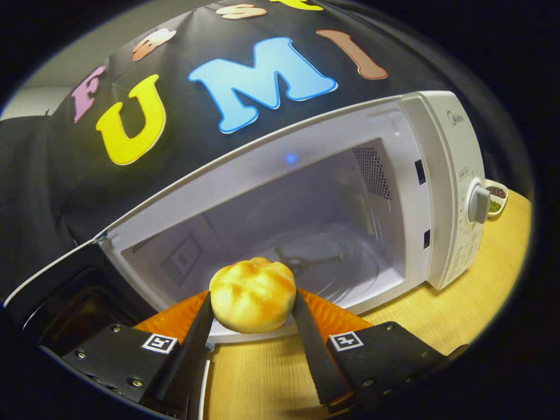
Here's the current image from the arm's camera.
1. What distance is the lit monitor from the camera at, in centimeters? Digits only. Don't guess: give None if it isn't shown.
None
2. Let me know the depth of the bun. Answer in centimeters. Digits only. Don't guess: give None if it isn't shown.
11.2
